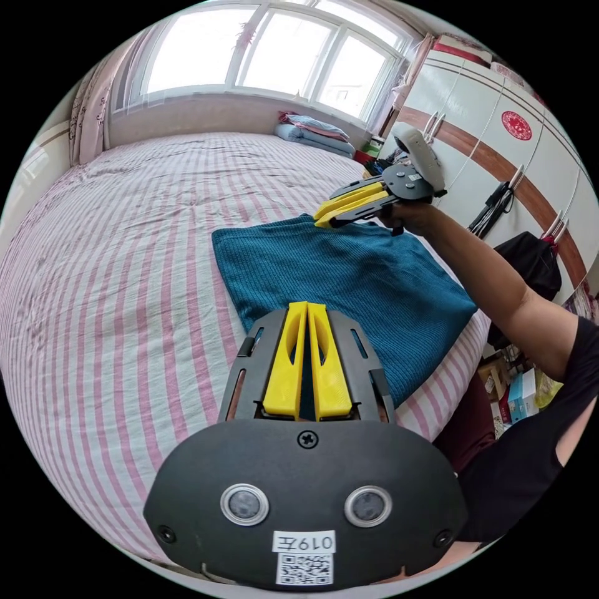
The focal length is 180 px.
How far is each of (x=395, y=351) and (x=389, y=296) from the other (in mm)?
112

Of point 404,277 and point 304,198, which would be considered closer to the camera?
point 404,277

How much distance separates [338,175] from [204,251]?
837 millimetres

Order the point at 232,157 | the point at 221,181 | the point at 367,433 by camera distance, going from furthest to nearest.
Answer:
the point at 232,157
the point at 221,181
the point at 367,433

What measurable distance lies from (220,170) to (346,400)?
2.394ft

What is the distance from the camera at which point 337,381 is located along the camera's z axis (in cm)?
7.2

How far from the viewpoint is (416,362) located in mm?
199

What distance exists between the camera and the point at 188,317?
198mm

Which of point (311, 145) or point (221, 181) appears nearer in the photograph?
point (221, 181)

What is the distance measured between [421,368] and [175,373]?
30.9 cm

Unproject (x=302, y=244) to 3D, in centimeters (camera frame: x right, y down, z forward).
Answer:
(-0.2, -10.8, 30.7)

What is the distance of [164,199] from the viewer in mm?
316

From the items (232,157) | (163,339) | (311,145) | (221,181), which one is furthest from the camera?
(311,145)

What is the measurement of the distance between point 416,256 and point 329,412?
0.528m

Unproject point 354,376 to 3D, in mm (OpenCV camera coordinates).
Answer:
(23, 33, 73)

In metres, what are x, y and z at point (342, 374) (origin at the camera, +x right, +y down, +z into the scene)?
(0.018, 0.032, 0.075)

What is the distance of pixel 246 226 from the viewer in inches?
12.93

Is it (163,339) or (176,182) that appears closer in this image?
(163,339)

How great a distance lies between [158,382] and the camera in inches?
5.72

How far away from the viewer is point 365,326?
9.58 inches

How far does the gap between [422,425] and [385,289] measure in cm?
23.4

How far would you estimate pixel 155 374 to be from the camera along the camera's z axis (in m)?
0.148

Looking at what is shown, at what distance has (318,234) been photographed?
0.329 m
